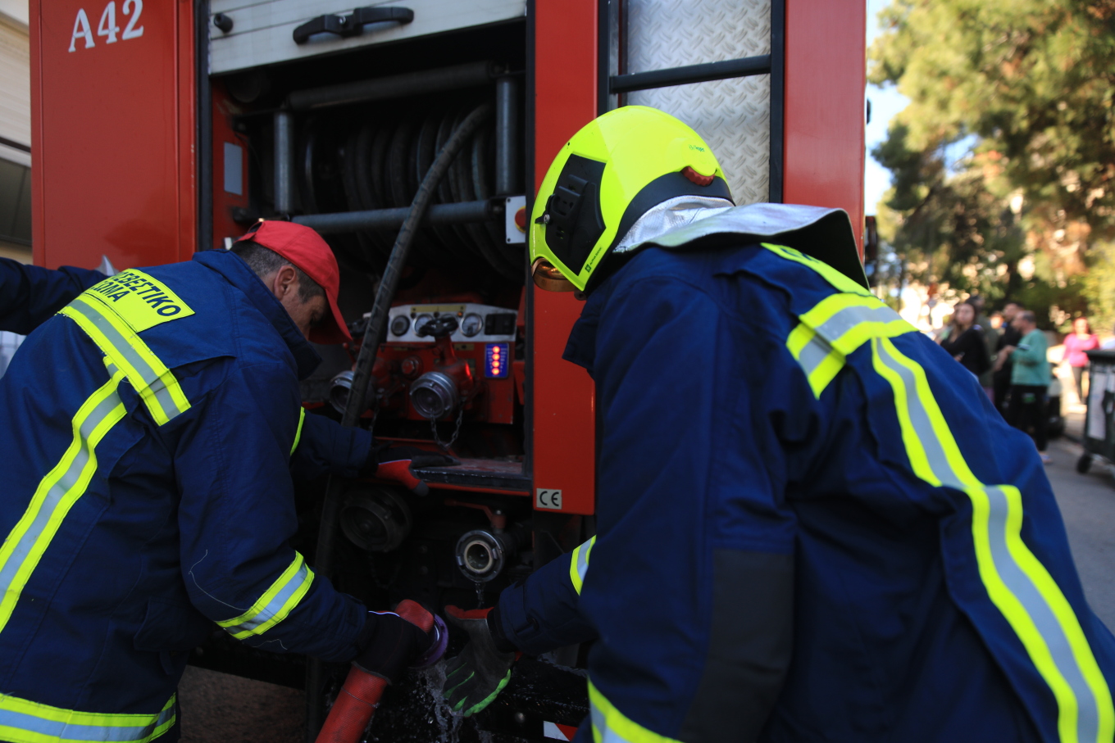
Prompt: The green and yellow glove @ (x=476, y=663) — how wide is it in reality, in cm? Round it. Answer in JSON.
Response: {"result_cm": 11}

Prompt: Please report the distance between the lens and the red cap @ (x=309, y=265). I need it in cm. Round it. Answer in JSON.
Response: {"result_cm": 136}

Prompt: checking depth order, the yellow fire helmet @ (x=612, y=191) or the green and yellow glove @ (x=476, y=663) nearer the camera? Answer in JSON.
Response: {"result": "yellow fire helmet"}

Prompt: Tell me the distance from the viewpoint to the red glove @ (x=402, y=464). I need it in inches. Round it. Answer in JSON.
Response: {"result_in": 61}

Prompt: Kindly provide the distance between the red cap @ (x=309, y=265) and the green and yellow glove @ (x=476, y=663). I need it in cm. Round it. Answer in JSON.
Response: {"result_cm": 73}

